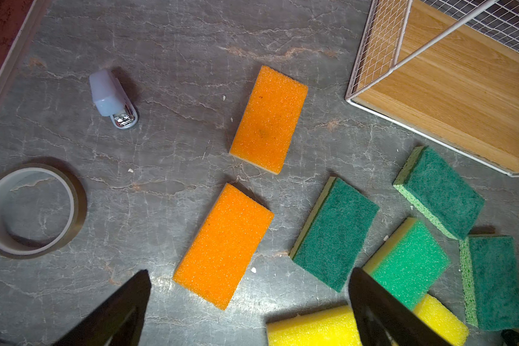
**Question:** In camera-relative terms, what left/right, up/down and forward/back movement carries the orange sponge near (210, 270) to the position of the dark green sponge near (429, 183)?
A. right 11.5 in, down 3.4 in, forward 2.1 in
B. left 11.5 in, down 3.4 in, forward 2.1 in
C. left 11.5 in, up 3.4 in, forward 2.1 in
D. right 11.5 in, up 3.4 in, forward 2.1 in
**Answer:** D

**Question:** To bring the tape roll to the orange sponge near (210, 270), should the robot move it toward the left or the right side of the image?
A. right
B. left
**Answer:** A

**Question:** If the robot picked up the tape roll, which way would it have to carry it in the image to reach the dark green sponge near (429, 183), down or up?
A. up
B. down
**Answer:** A

